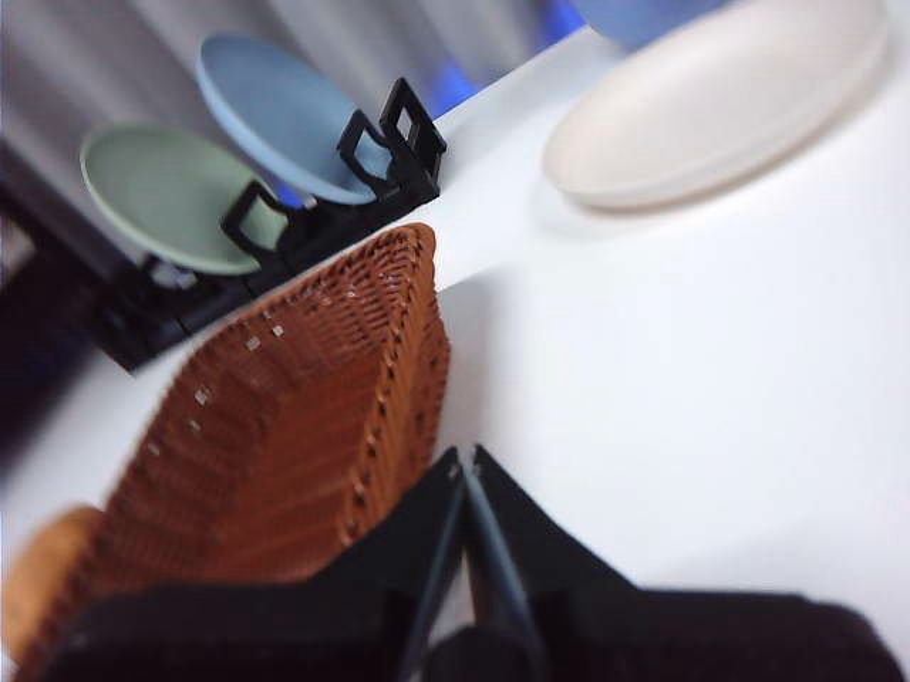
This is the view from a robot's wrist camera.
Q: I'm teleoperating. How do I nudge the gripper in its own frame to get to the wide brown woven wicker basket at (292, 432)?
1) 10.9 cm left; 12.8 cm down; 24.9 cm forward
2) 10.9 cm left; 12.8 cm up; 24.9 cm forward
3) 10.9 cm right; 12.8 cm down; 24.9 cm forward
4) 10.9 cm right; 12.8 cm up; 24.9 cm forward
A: 1
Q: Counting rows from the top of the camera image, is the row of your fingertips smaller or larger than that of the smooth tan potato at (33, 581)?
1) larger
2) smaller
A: 2
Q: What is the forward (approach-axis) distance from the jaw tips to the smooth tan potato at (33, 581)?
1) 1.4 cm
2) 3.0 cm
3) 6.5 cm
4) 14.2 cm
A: 4
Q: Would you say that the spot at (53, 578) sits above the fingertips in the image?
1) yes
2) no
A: 2
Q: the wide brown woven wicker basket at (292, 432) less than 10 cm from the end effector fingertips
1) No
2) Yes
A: 1
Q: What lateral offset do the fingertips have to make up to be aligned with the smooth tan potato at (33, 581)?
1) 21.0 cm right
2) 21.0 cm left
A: 2
